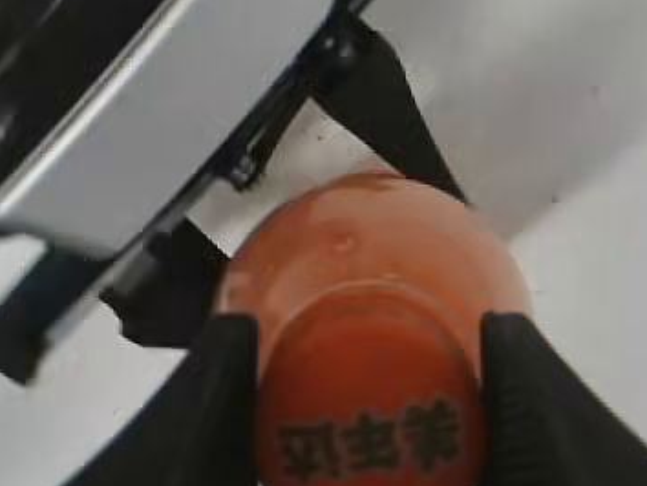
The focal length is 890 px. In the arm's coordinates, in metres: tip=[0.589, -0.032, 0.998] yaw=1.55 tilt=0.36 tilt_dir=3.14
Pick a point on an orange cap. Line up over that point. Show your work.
Orange cap: pixel (368, 432)
Spot straight below the gripper: (372, 386)
Error right in the image ≈ -0.001 m
Error up in the image ≈ 0.000 m
Image right, in the arm's axes = (cos(yaw), sin(yaw)) = (cos(1.55), sin(1.55)) = (0.021, 1.000)
Image up, in the arm's axes = (-sin(yaw), cos(yaw)) = (-1.000, 0.021)
Move = error right · image right + error up · image up = -0.001 · (0.021, 1.000) + 0.000 · (-1.000, 0.021) = (0.000, -0.001) m
Target = tip + move = (0.589, -0.032) + (0.000, -0.001) = (0.589, -0.033) m
Distance to move = √(0.000² + (-0.001)²) = 0.001 m
Lined up to begin with (within 0.02 m)? 0.001 < 0.02, so yes
